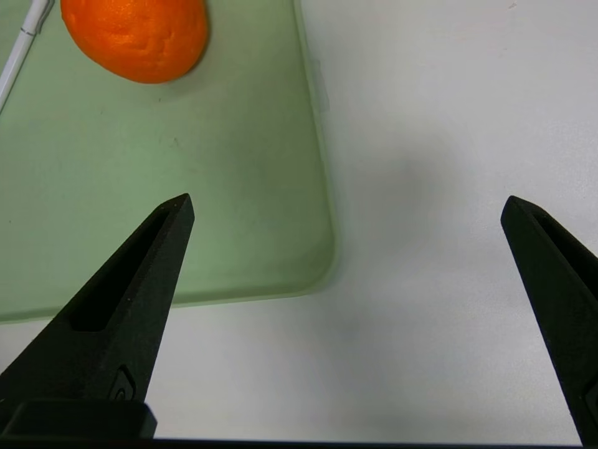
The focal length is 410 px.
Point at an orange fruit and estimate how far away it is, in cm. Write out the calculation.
Position in the image: (142, 36)
Opposite edges: (74, 41), (205, 41)
Apparent size = 205 - 74 = 131 px
Physical size ~ 7.2 cm
Depth = focal length * physical size / apparent size = 410 * 7.2 / 131 = 22.5 cm
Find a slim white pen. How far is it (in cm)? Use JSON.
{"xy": [21, 42], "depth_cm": 31.2}
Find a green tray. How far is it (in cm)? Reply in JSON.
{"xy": [40, 188], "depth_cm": 33.1}
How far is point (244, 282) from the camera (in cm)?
28.0
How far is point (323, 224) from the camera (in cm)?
25.8
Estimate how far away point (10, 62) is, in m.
0.32
